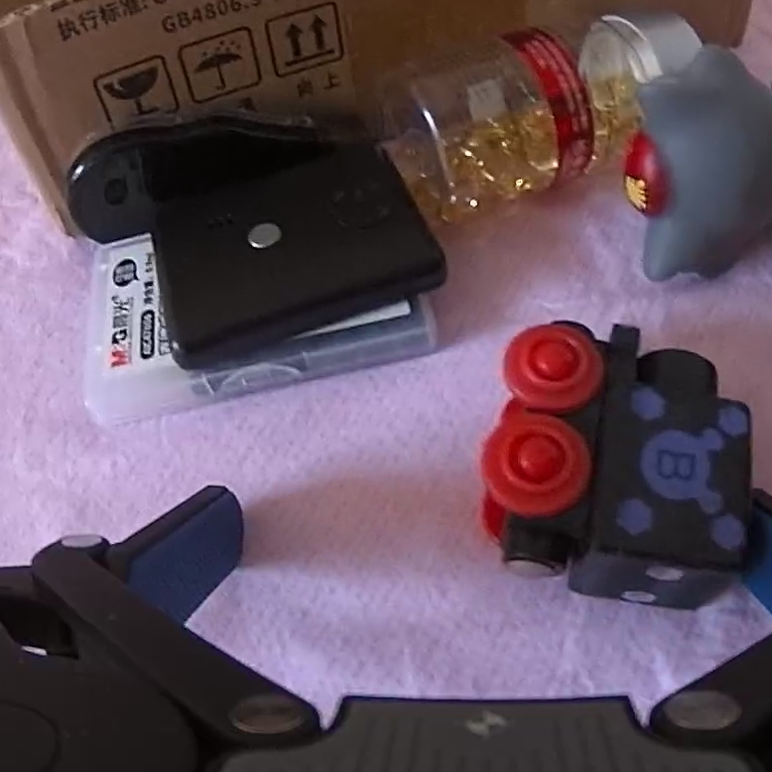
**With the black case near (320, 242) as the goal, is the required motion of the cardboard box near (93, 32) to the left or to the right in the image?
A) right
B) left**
A

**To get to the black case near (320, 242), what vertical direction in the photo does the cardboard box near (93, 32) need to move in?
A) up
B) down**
B

